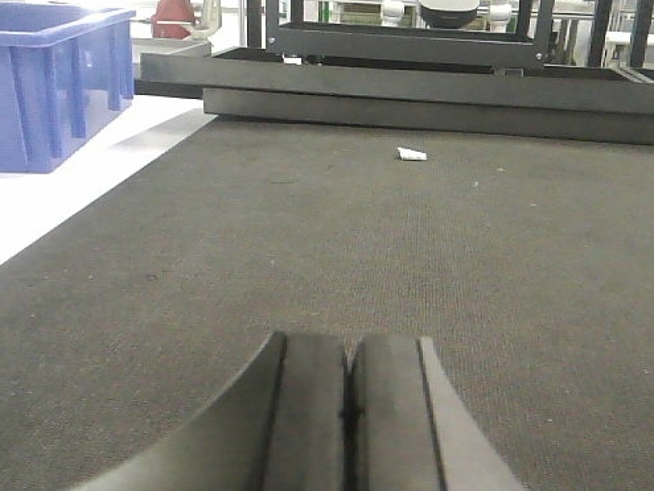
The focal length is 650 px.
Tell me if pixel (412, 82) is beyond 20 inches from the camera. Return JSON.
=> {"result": true}
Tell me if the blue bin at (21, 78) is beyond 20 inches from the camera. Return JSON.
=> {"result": true}
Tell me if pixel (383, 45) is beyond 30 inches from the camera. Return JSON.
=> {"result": true}
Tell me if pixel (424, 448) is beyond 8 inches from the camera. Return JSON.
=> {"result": false}
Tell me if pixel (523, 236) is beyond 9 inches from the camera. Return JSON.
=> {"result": true}
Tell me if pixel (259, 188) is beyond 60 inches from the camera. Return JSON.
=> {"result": false}
